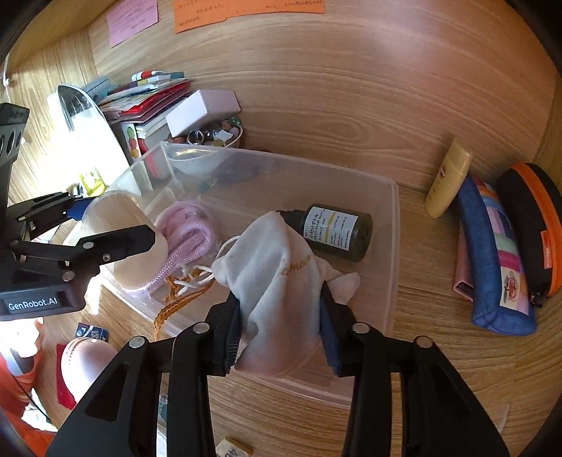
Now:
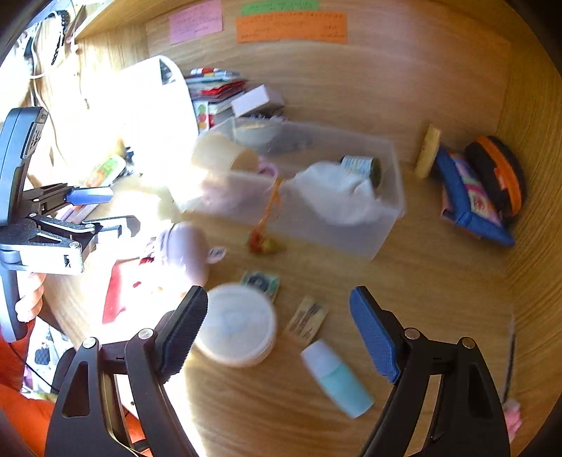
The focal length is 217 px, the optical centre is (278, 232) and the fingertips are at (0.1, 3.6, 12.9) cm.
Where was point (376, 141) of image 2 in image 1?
[369, 176]
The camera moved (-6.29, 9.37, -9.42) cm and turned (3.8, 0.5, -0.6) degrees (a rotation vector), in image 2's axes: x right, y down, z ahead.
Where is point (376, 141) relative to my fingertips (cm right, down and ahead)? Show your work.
Same point in image 1: (369, 176)
Lens distortion: too large to triangulate
Depth ~ 26.1 cm
Right of the camera ~ 13.6 cm
Down from the camera ~ -12.7 cm
From the fingertips = (right, down, depth) - fingertips = (13.6, -12.7, 26.1) - (0.1, 3.6, 12.9) = (13.5, -16.3, 13.2) cm
Between the fingers? no
